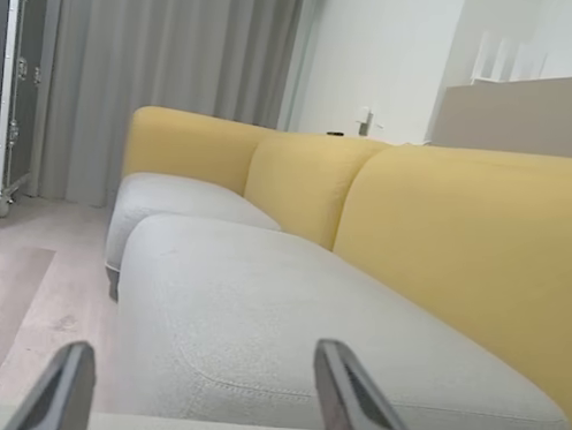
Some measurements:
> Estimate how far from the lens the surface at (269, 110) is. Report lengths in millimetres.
3812
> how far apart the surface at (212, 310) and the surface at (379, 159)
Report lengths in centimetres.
100.6
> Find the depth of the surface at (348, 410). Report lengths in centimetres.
8.5
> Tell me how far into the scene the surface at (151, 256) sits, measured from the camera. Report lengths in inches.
45.0
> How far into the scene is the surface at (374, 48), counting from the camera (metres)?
2.579
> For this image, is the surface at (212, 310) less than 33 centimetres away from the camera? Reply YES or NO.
NO
